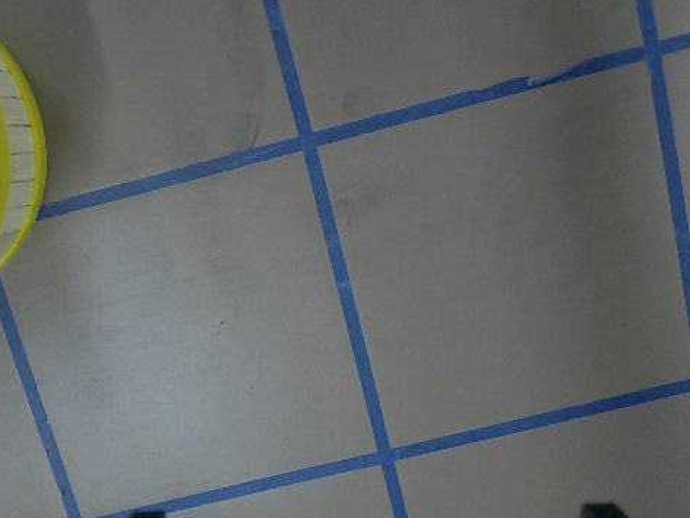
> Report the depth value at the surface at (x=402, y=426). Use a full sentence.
The camera is separated from the surface at (x=402, y=426) by 0.506 m.
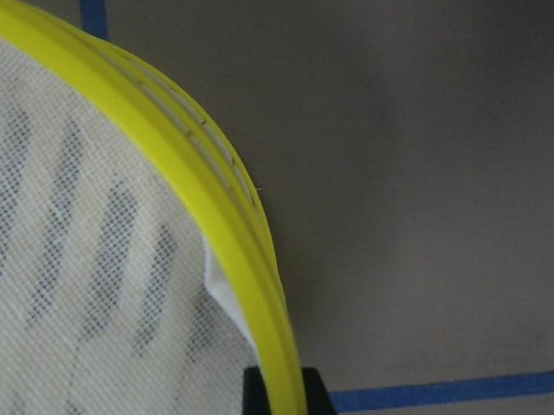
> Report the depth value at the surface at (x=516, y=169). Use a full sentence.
The camera is separated from the surface at (x=516, y=169) by 0.246 m.
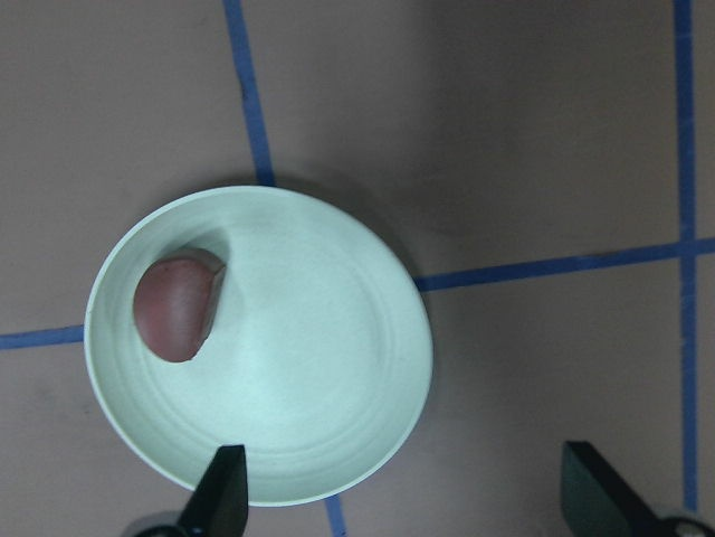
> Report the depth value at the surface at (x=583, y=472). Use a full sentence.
The camera is separated from the surface at (x=583, y=472) by 0.131 m.
